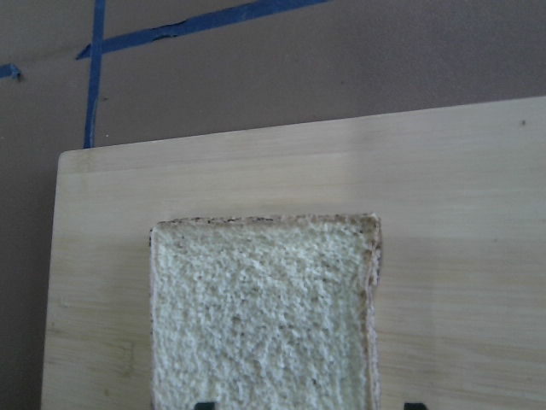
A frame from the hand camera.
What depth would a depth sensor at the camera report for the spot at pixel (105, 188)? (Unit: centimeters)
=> 23.8 centimetres
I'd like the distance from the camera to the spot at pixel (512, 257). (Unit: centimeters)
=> 15.2 centimetres
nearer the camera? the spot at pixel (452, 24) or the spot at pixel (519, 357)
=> The spot at pixel (519, 357)
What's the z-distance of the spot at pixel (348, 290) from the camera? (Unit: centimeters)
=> 16.3 centimetres
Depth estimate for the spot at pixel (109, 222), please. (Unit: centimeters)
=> 23.3 centimetres
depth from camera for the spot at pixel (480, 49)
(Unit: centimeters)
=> 17.7 centimetres
